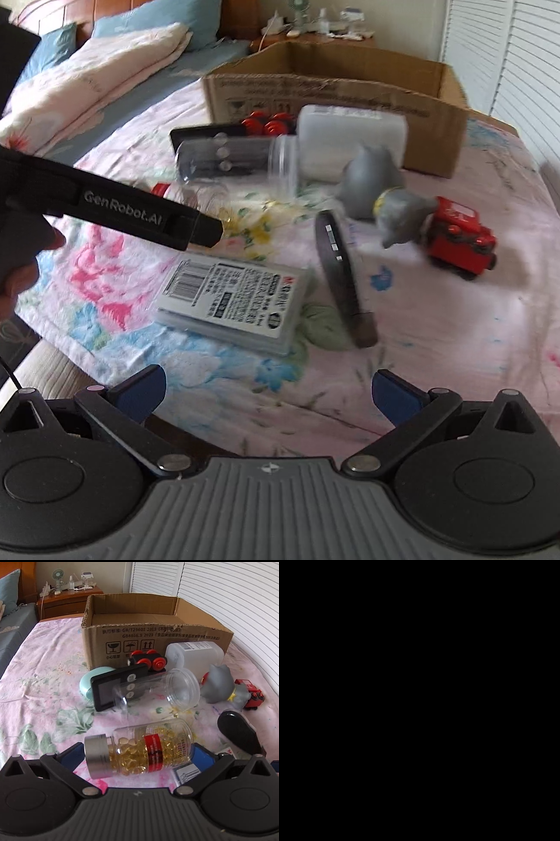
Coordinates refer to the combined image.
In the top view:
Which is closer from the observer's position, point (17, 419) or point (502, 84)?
point (17, 419)

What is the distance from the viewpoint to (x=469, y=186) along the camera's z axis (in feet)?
0.853

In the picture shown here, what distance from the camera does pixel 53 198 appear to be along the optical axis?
9.8 centimetres

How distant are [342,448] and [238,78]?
0.298 meters

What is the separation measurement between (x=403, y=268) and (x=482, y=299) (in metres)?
0.060

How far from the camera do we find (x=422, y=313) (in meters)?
0.181

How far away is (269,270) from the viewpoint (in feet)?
0.630

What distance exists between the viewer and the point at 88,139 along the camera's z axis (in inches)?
22.01

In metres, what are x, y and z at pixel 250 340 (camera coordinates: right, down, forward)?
(-0.015, 0.033, 0.168)

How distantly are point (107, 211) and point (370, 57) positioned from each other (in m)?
0.455

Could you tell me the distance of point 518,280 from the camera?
0.189 m

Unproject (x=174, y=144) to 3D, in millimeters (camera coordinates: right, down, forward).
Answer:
(-91, -119, 251)

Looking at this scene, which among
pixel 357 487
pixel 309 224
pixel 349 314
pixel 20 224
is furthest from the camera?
pixel 309 224

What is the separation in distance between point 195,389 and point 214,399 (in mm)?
12

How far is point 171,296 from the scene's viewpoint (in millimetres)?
182

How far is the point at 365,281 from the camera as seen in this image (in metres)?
0.197
